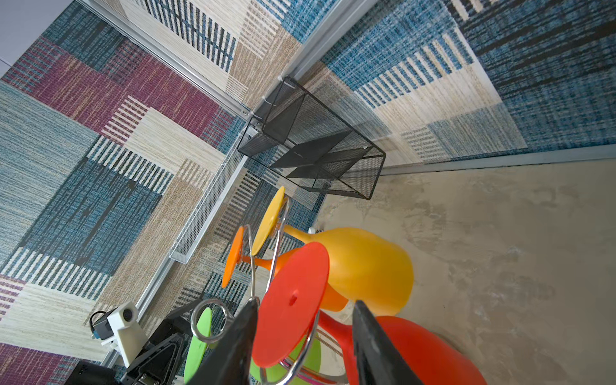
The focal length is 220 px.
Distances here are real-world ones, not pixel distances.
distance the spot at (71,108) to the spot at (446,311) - 100 centimeters
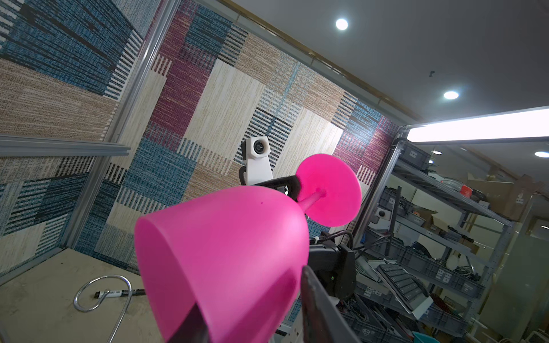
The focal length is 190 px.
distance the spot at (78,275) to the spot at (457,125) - 126 centimeters
